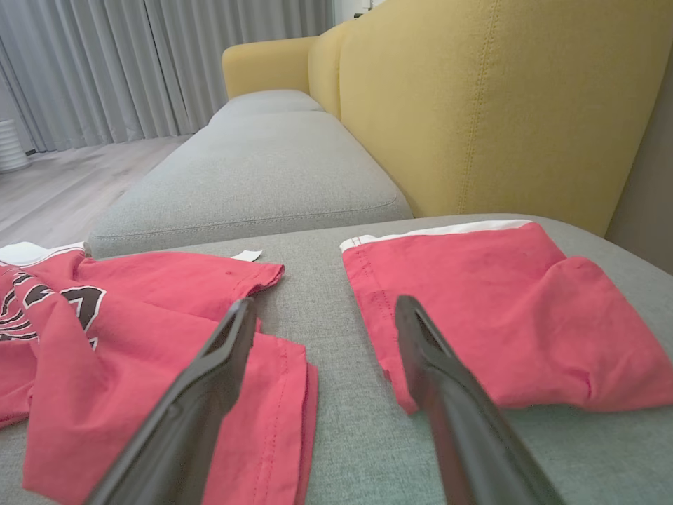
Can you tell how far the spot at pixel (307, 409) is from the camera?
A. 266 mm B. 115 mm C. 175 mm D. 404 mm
C
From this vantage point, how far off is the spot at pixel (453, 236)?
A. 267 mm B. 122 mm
A
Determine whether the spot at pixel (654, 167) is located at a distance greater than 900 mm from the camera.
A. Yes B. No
B
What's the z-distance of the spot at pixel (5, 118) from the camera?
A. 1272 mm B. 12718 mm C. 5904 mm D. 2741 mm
D
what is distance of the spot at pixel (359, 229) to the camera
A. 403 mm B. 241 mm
A
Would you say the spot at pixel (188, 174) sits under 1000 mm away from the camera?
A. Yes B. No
A
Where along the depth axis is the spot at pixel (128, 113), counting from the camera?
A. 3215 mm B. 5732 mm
A
